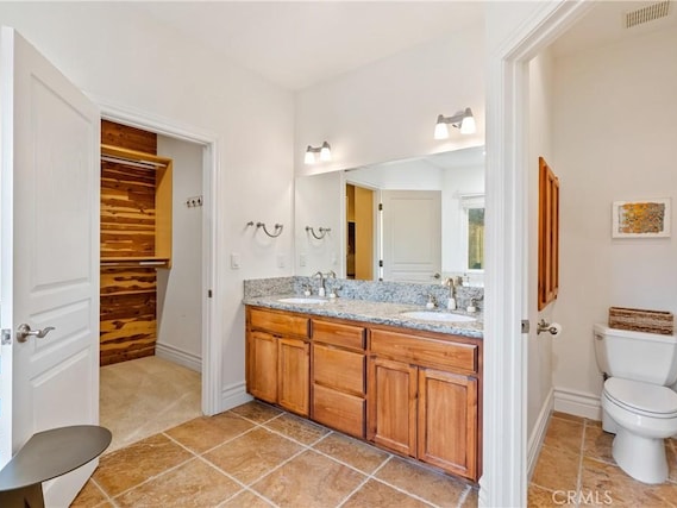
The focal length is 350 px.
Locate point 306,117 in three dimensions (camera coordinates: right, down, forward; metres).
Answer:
(-0.28, -1.23, 3.15)

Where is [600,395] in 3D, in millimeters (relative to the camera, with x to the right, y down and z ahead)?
(1920, 1037, 2514)

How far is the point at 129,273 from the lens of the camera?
397cm

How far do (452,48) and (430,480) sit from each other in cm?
262

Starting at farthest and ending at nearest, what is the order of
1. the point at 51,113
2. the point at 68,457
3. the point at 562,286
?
the point at 562,286, the point at 51,113, the point at 68,457

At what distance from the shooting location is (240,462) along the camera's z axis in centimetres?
204

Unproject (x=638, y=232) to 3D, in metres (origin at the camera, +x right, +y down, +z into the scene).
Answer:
(2.08, -0.15, 2.38)

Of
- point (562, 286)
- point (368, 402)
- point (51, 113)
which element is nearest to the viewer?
point (51, 113)

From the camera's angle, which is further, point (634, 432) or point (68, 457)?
point (634, 432)

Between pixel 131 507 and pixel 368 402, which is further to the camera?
pixel 368 402

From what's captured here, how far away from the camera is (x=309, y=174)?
3121mm

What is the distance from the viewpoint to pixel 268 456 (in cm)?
210

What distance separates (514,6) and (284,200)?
7.20 ft

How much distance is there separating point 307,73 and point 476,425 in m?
2.77

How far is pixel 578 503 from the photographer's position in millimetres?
1668

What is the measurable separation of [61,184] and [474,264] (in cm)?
231

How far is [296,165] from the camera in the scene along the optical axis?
3210mm

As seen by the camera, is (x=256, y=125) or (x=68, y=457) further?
(x=256, y=125)

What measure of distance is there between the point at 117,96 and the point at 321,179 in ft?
5.08

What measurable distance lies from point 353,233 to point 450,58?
1.41 metres

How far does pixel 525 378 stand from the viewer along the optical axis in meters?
1.51

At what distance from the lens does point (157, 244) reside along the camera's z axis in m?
4.05

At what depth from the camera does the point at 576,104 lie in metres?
2.58
